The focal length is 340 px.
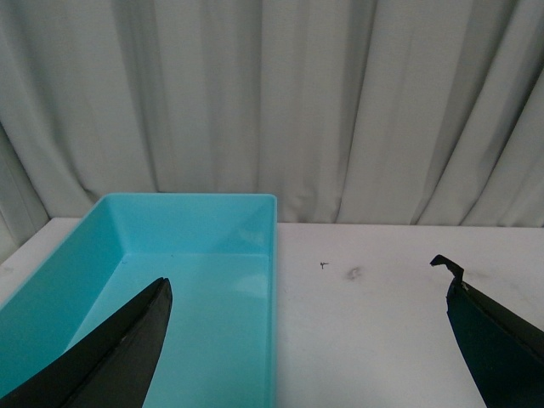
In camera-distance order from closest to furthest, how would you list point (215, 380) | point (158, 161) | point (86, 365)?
point (86, 365) < point (215, 380) < point (158, 161)

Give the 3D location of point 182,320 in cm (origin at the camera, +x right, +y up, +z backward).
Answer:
(-10.9, -13.6, -41.2)

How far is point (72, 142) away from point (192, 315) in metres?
0.326

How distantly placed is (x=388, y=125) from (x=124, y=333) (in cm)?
46.7

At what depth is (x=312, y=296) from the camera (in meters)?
0.455

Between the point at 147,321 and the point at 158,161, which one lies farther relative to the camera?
the point at 158,161

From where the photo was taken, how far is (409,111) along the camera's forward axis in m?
0.460

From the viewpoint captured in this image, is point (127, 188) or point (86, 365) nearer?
point (86, 365)

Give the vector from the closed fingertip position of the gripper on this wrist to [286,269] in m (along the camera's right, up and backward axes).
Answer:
(0.012, -0.067, -0.400)

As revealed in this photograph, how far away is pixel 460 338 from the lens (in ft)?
0.307

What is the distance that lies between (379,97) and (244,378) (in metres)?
0.379

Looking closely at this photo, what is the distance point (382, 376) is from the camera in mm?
358

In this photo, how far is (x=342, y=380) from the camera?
354mm

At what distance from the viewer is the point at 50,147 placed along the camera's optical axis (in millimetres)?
504

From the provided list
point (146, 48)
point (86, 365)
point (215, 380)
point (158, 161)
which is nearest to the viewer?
point (86, 365)

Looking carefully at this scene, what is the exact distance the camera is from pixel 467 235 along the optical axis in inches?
22.92

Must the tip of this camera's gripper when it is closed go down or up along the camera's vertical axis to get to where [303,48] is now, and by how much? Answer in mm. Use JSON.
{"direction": "up", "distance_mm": 224}

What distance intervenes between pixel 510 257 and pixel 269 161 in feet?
1.345

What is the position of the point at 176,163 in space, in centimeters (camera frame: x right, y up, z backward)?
(-14.7, 7.0, -52.1)

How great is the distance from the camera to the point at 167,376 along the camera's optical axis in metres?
0.349

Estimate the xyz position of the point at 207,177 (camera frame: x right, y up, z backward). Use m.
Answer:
(-0.101, 0.050, -0.535)

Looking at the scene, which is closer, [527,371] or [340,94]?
[527,371]

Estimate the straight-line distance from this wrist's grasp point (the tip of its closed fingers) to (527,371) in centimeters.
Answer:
5.6

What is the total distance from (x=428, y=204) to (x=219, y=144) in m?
0.363

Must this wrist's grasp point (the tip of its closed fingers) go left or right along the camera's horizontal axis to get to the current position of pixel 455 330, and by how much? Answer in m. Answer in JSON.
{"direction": "right", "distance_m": 0.044}

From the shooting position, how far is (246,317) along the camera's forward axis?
417mm

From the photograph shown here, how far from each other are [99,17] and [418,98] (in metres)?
0.409
